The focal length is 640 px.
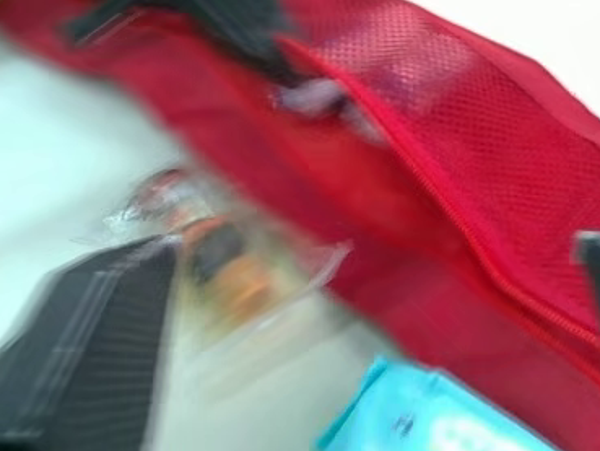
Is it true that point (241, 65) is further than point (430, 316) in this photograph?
Yes

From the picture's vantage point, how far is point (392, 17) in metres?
0.331

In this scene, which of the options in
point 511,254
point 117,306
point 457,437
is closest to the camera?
point 117,306

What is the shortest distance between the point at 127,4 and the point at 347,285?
161mm

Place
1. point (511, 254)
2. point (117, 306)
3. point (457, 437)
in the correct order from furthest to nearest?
point (511, 254) → point (457, 437) → point (117, 306)

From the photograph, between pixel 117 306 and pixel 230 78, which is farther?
pixel 230 78

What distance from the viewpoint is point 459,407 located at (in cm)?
18.7

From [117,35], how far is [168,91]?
4.2 cm

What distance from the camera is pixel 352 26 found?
323mm

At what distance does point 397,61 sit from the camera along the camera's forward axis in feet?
1.016

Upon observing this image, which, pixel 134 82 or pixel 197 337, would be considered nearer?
pixel 197 337

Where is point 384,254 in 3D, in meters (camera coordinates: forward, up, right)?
(0.245, -0.011, 0.032)

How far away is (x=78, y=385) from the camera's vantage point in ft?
0.217

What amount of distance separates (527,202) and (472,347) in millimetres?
76

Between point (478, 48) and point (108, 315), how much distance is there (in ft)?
0.970

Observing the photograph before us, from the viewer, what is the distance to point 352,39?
314 millimetres

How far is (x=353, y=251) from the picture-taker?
24.6 centimetres

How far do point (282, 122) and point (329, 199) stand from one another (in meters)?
0.049

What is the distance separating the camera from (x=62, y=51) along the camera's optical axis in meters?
0.311

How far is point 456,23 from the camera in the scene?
35.7cm

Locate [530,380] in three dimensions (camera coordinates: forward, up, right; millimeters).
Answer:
(212, -52, 78)

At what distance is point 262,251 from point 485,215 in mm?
91

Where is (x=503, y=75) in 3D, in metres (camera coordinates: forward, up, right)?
(0.316, 0.075, 0.102)
